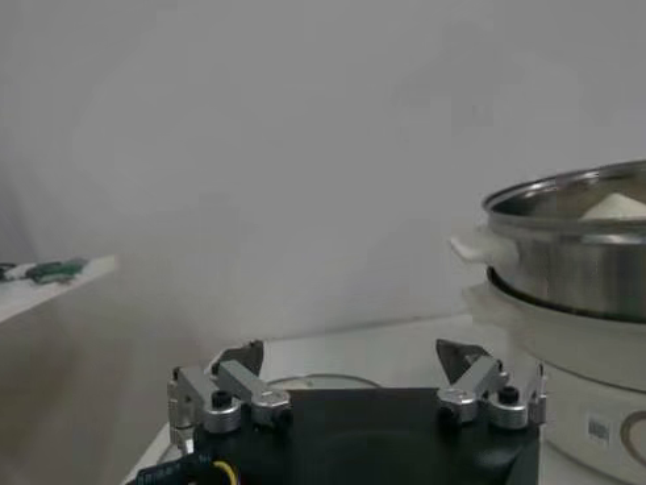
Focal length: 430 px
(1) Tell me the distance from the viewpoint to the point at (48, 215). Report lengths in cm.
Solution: 76.5 cm
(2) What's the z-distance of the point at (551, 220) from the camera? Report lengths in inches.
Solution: 12.2 in
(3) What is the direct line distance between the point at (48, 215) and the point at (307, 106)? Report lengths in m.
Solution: 0.499 m
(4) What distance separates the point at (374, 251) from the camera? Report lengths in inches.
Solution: 27.9 in
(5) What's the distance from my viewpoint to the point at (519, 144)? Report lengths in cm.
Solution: 64.4 cm
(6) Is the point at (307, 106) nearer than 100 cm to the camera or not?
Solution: yes
